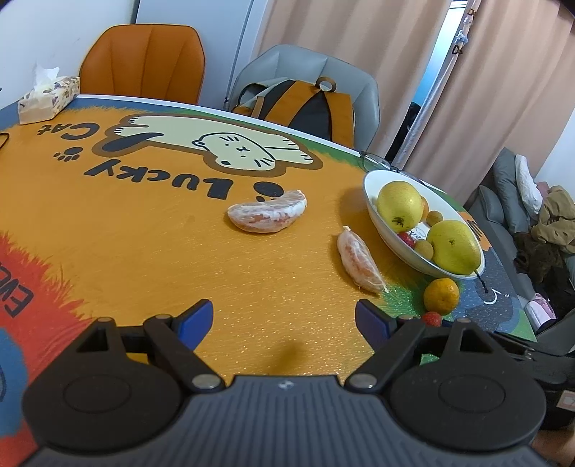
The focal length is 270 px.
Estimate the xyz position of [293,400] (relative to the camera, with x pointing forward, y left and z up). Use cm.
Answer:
(5.3, -0.2, -3.7)

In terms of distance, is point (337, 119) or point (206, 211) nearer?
point (206, 211)

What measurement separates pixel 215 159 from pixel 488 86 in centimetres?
184.0

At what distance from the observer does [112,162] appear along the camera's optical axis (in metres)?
0.268

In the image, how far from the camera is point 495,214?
1.531 m

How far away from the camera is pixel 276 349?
0.179 m

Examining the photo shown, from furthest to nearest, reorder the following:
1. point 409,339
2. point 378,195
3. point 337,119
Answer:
point 337,119, point 378,195, point 409,339

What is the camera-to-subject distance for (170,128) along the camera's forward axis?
364 mm

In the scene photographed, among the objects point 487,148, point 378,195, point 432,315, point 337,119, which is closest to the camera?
point 432,315

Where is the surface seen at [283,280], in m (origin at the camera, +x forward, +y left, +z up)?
(0.226, 0.002, -0.035)

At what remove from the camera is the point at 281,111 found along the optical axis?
26.23 inches

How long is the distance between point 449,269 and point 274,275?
0.208 meters

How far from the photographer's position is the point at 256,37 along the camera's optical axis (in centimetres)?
81.0

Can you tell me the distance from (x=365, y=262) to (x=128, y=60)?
3.383 feet

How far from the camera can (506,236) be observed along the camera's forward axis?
1.427 meters

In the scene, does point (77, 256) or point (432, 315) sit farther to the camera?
point (432, 315)

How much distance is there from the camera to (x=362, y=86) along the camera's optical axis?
72.7 cm

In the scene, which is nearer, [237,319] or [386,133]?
[237,319]

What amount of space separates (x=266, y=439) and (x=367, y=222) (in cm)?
31.5

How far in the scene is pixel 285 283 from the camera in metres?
0.224

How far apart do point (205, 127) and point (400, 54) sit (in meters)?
1.393

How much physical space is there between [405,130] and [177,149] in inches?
65.43

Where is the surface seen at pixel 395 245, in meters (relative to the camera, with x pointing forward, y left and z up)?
(0.270, -0.118, -0.007)
